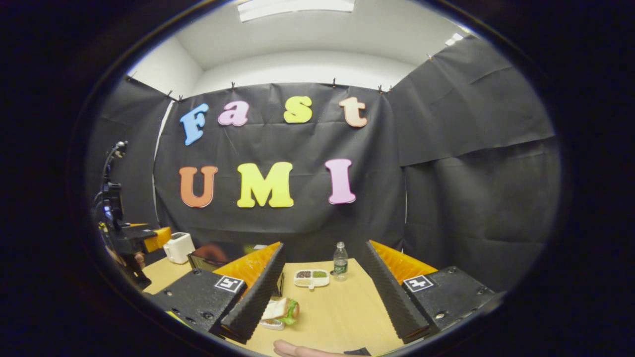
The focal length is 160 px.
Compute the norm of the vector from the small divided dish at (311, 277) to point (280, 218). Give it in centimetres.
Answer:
43.8 cm.
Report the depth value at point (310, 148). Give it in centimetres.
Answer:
99.8 cm.
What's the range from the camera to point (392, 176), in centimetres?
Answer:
98.2 cm.
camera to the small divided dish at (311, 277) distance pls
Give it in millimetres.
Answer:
628 mm.
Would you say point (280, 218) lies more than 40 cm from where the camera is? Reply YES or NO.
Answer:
YES.
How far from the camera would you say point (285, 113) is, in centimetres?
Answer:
100.7 cm.
